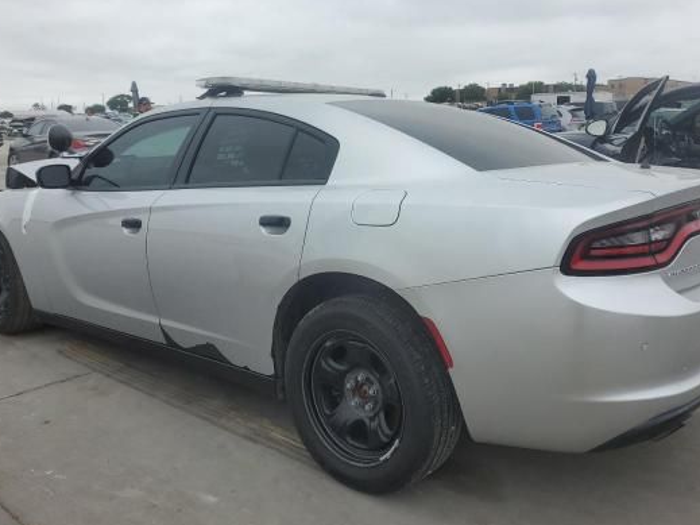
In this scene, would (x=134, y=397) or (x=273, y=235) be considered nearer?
(x=273, y=235)

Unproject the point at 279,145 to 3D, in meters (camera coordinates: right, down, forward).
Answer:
(-0.29, -0.49, 2.88)

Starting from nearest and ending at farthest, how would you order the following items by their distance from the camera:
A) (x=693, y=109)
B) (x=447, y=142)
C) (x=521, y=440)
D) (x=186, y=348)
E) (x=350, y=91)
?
(x=521, y=440)
(x=447, y=142)
(x=186, y=348)
(x=350, y=91)
(x=693, y=109)

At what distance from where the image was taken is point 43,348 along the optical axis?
13.7 ft

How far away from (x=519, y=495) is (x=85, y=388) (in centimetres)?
226

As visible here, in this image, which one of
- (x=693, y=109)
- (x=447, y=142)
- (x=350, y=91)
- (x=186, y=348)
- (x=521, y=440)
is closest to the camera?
(x=521, y=440)

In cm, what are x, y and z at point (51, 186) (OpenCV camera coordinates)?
(-161, -41, 375)

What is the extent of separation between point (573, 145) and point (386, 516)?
1.97m

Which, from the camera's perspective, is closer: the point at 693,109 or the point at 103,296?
the point at 103,296

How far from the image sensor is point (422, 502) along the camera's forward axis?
2478mm

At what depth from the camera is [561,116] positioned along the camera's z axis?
22.2 meters

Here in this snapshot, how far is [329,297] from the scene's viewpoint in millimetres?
2618

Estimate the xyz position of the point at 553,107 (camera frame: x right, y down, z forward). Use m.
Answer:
(6.89, -5.25, 23.03)

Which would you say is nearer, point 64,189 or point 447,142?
point 447,142

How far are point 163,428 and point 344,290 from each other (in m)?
1.19

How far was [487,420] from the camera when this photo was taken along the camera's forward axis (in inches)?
86.4

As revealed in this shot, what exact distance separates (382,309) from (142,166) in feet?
5.86

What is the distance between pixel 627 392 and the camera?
1986 mm

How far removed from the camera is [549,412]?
2.07m

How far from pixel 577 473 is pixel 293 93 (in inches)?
83.6

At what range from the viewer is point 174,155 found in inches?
130

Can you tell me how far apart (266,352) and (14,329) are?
7.65 ft

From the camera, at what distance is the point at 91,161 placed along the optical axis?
382cm
